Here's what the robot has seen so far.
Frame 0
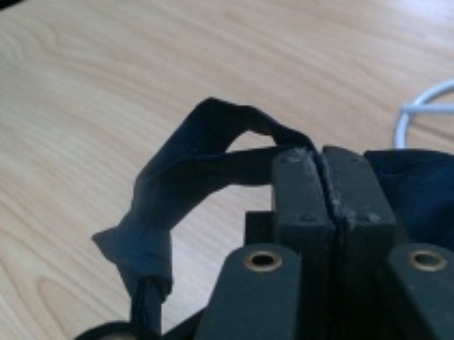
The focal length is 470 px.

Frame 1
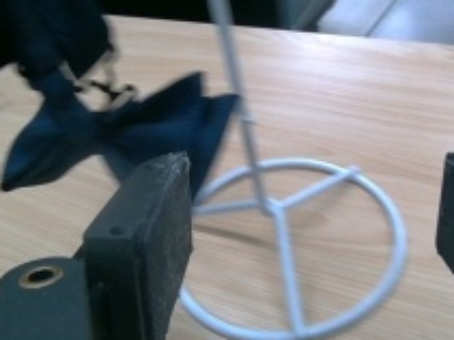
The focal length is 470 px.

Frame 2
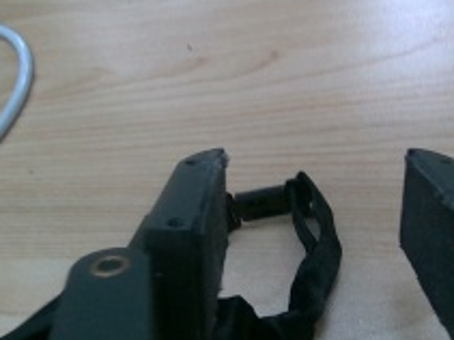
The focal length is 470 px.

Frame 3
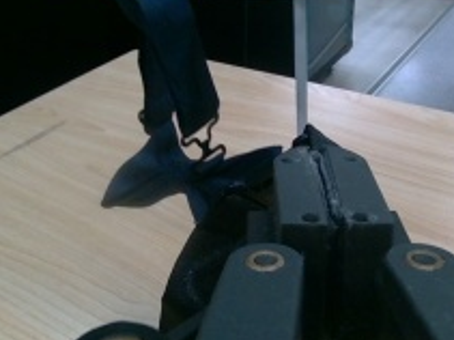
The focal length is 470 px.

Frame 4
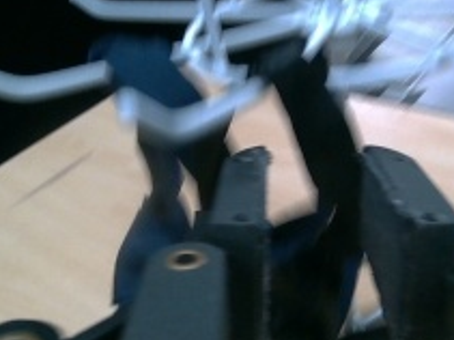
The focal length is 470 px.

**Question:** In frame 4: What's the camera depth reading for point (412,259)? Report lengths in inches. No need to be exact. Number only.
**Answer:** 3

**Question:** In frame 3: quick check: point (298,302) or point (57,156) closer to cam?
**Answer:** point (298,302)

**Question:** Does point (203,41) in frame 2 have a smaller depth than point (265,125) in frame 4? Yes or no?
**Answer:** Yes.

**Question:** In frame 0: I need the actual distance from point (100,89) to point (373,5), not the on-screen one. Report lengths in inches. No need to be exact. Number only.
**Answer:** 8

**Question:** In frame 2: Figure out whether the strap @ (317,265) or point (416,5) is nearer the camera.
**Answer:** strap @ (317,265)

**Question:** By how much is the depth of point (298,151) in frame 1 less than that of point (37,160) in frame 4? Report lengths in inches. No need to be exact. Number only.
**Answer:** 6

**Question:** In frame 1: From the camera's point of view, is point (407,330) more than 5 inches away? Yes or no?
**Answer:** Yes.

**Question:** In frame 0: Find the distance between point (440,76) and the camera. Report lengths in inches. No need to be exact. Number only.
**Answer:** 11

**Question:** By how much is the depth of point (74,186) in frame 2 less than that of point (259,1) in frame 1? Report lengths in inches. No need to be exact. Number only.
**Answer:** 50

